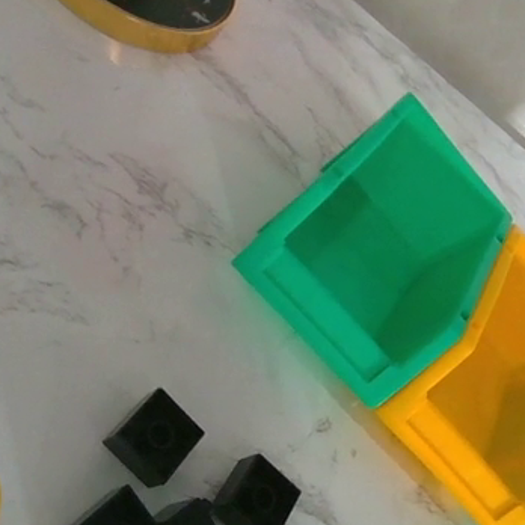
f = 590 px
1. Do we move right or left to line up with the empty green bin @ (386, 242)? Tell me briefly.
The empty green bin @ (386, 242)? right.
2. What's the remaining forward stroke to the empty green bin @ (386, 242)? Tell me briefly.
Still 349 mm.
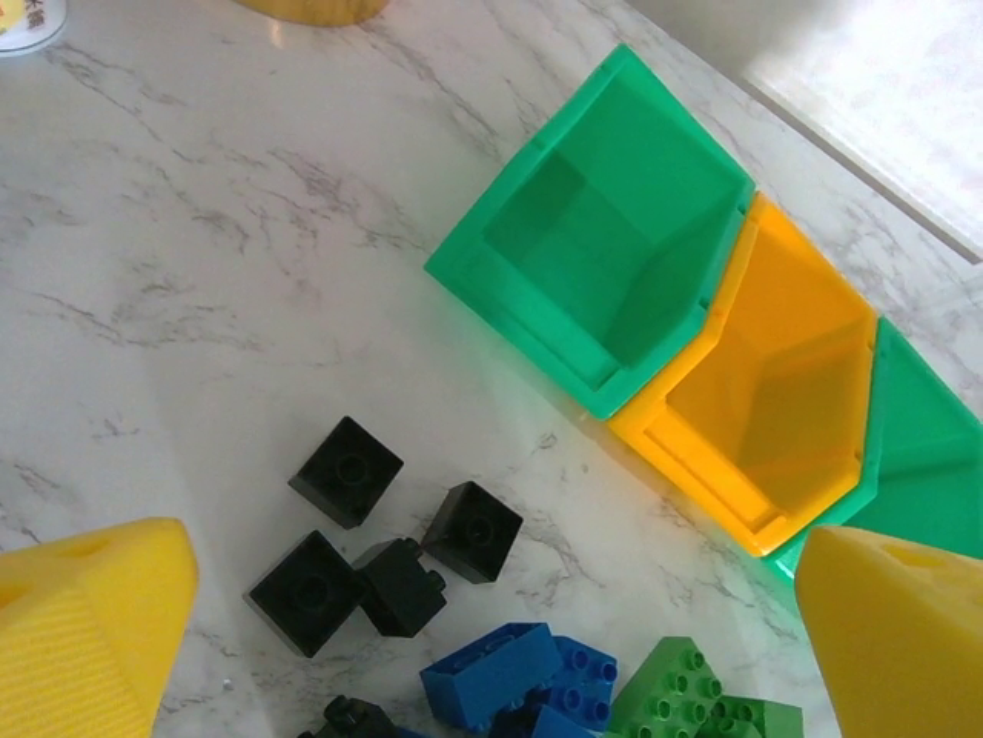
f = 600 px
3. Do we move right or left to line up with the containers @ (615, 231)? Tell me briefly.
The containers @ (615, 231)? right.
4. What's the remaining forward stroke to the containers @ (615, 231)? Tell me briefly.
Still 330 mm.
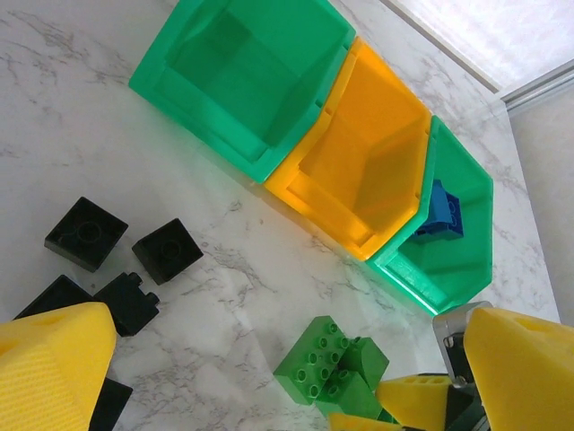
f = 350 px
5. Do we move right or left to line up with the blue plastic brick @ (440, 216)? Tell me briefly.
The blue plastic brick @ (440, 216)? right.
6. What's the remaining forward stroke to the yellow-orange plastic bin @ (358, 162)? Tell me briefly.
Still 314 mm.
